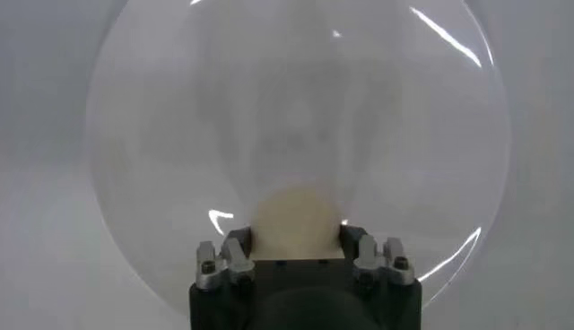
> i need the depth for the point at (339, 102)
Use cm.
24.1 cm
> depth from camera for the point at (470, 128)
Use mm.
237 mm
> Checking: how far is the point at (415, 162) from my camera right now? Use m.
0.241 m
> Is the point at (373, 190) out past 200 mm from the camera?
yes
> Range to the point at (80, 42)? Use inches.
9.3 in
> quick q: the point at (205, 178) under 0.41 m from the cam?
yes
